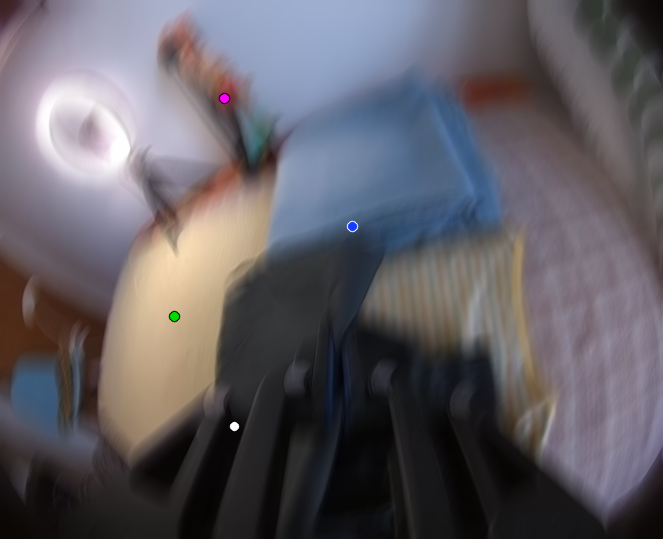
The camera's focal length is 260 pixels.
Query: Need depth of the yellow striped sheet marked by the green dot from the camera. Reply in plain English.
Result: Depth: 359 millimeters.
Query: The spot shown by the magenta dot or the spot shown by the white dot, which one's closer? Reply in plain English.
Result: The spot shown by the white dot.
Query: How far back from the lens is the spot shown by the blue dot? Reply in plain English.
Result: Roughly 228 millimeters from the viewpoint.
